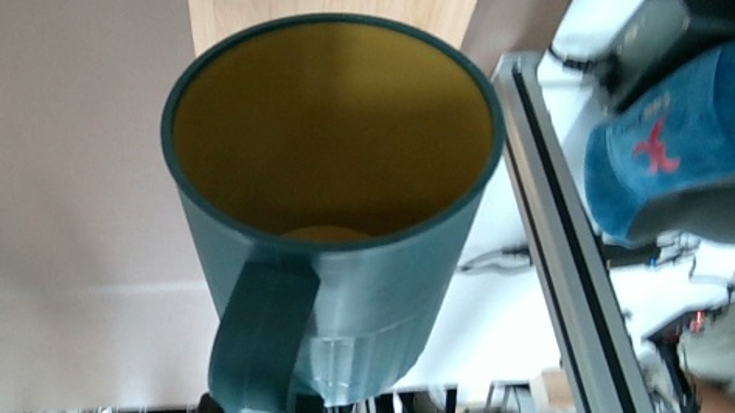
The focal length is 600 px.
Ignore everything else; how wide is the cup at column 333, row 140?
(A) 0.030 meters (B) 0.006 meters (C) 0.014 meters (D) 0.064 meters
D
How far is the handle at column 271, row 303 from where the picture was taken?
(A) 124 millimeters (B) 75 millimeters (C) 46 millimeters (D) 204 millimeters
A
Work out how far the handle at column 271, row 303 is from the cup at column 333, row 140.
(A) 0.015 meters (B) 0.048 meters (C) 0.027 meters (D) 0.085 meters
D
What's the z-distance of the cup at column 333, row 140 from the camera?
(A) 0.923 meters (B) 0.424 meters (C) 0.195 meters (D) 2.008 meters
C
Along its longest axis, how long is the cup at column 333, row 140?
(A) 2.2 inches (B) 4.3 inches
B
